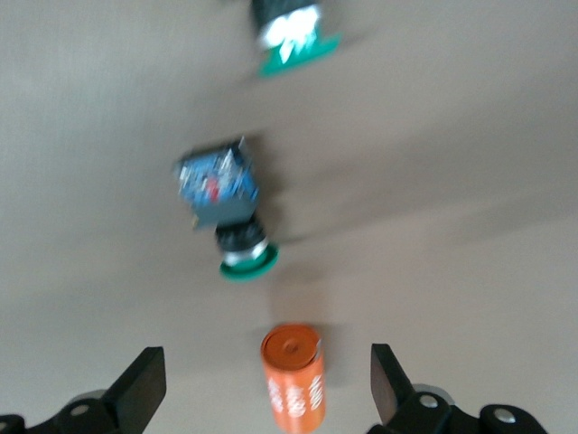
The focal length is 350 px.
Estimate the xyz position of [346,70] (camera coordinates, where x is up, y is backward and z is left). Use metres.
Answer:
(0.076, -0.176, -0.027)

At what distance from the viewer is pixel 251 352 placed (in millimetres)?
293

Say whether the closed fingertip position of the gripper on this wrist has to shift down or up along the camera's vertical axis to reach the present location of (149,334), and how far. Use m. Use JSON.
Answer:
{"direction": "down", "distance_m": 0.031}

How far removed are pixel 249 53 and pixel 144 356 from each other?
0.148m

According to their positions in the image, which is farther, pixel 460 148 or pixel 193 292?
pixel 193 292

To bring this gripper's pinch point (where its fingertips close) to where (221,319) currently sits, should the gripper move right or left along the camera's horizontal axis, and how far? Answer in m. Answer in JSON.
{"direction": "left", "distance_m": 0.045}

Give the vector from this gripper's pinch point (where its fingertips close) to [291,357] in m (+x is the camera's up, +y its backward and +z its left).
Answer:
(-0.035, -0.085, -0.010)

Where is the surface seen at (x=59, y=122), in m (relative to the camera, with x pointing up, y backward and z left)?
(0.057, -0.201, 0.135)

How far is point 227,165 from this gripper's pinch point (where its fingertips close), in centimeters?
9.4

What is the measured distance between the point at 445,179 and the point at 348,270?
8.6 centimetres

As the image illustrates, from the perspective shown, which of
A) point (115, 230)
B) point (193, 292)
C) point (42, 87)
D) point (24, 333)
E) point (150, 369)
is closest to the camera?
point (150, 369)

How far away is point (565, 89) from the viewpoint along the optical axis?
0.173 m

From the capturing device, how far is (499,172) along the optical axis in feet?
0.645

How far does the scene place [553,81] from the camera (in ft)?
0.562

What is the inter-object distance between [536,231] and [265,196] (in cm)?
16.8

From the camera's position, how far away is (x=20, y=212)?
0.235 m

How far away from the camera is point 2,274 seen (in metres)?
0.266

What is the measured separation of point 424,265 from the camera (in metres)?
0.233

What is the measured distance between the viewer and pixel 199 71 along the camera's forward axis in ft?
0.595

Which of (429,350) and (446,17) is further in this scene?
(429,350)

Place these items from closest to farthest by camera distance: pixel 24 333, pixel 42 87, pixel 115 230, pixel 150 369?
pixel 150 369, pixel 42 87, pixel 115 230, pixel 24 333

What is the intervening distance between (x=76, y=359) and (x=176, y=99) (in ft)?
0.862

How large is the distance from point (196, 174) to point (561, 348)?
0.293 metres

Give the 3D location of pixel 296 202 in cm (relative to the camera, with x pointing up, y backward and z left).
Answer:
(1.2, -21.7, -0.3)

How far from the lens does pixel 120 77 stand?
0.607 feet

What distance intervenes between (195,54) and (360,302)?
0.628ft

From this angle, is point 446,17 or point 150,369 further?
point 446,17
